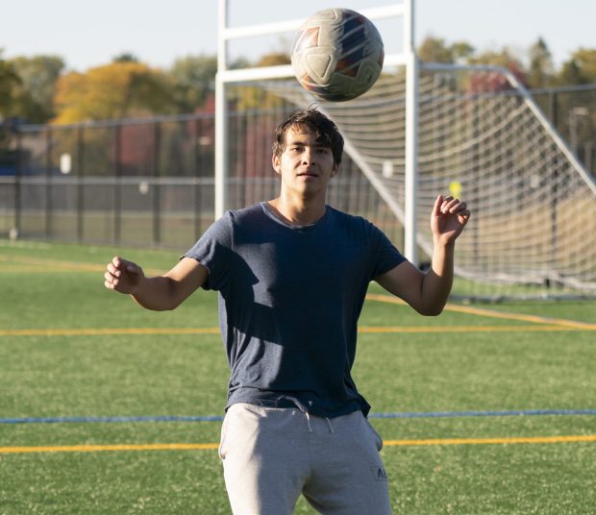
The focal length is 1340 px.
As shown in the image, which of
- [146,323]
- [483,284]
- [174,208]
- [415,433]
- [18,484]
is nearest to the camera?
[18,484]

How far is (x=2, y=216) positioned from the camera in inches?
2025

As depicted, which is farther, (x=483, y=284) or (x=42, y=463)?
(x=483, y=284)

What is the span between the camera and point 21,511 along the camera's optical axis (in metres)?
5.82

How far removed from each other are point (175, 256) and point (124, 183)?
4897 millimetres

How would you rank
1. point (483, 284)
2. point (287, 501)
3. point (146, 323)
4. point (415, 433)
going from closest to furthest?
point (287, 501), point (415, 433), point (146, 323), point (483, 284)

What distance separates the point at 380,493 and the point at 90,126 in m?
25.3

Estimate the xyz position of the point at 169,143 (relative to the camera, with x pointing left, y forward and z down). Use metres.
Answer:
(6.85, 71.56, -6.08)

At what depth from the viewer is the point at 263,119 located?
3925cm

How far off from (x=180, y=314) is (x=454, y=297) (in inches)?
134

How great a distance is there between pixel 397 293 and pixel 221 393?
4929 millimetres

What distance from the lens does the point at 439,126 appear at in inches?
720

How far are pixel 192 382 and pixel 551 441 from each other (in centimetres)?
301

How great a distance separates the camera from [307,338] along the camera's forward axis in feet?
12.9

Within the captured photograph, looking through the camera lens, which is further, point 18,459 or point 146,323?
point 146,323

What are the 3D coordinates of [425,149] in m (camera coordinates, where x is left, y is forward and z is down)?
(-1.72, 18.14, -1.46)

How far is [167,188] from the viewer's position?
51406 millimetres

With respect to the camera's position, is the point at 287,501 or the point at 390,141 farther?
the point at 390,141

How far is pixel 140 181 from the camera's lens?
101 ft

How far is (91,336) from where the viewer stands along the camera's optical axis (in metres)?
12.2

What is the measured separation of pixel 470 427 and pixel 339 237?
395 cm

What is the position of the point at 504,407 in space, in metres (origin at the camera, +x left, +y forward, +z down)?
(-1.29, 8.39, 0.94)

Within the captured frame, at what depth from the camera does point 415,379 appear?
9.60 meters
